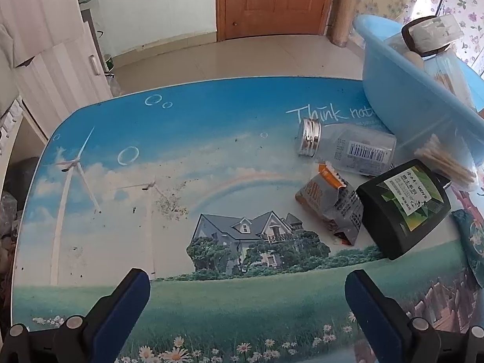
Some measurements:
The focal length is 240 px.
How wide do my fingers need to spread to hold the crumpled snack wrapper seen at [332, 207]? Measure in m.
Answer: 0.028 m
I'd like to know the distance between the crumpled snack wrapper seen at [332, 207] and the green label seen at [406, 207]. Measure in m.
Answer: 0.069 m
